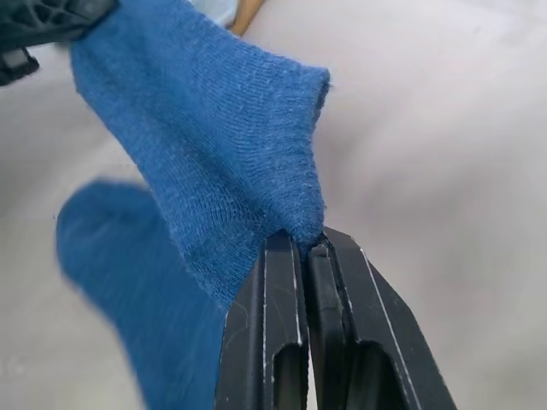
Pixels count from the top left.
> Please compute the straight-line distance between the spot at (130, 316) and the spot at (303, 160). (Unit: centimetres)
A string stretched from the spot at (130, 316) to the spot at (303, 160) would measure 13.8 centimetres.
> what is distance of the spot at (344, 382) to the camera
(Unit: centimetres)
The spot at (344, 382) appears at a camera distance of 6.2 centimetres.
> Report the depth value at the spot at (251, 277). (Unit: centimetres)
In camera coordinates, the spot at (251, 277) has a depth of 7.0 centimetres.
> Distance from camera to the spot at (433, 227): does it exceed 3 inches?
Yes
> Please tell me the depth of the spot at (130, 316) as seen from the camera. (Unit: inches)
From the lens, the spot at (130, 316) is about 7.0 inches away.
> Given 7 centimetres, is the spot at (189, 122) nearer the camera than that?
No
